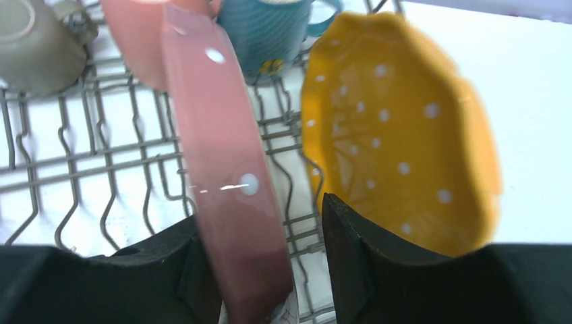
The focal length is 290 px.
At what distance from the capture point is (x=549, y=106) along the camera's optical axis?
1.293ft

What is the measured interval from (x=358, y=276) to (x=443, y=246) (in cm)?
9.1

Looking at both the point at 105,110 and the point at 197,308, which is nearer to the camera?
the point at 197,308

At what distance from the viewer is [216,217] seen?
8.8 cm

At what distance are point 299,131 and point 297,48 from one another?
0.08m

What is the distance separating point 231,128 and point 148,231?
0.20m

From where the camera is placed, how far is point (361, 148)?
8.46 inches

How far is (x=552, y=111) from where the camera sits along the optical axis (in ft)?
1.29

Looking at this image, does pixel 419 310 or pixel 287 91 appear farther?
pixel 287 91

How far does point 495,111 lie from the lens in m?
0.37

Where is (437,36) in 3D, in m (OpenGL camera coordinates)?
(0.196, 0.159, -0.370)

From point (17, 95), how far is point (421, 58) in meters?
0.31

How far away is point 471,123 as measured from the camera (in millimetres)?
114

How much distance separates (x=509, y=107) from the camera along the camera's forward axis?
37.7 centimetres

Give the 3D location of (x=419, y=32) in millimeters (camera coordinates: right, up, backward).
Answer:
(62, 59, -132)

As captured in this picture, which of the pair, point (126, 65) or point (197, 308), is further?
point (126, 65)

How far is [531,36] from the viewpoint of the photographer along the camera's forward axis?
1.347 feet
